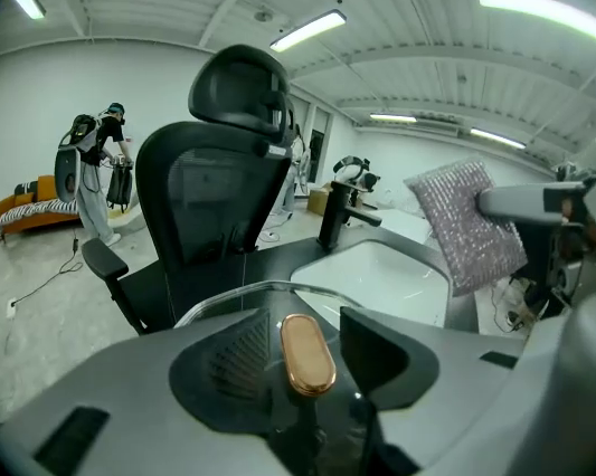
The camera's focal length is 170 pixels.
<question>Tell me how far into the scene the spot at pixel (309, 79) sits, measured from the camera.
A: 13 feet B: 9 feet</question>
<answer>B</answer>
<question>Work out which of the knob at (306, 353) and the spot at pixel (338, 249) is closer to the camera.
A: the spot at pixel (338, 249) B: the knob at (306, 353)</question>
<answer>B</answer>
<question>At what distance from the camera does the spot at pixel (404, 85) appear?
A: 7 feet B: 10 feet</question>
<answer>A</answer>
<question>Give me the range from the camera to the spot at pixel (242, 273).
A: 8 feet B: 4 feet C: 1 foot D: 2 feet</question>
<answer>C</answer>
<question>Is the spot at pixel (403, 205) less than 6 feet out from the lens?
A: Yes B: No</question>
<answer>B</answer>
<question>What distance separates the spot at pixel (394, 130) from the camera?
A: 25 feet B: 8 feet C: 17 feet D: 12 feet</question>
<answer>D</answer>
<question>Let me know the depth of the spot at pixel (376, 89).
A: 15 feet B: 3 feet C: 5 feet D: 8 feet</question>
<answer>D</answer>
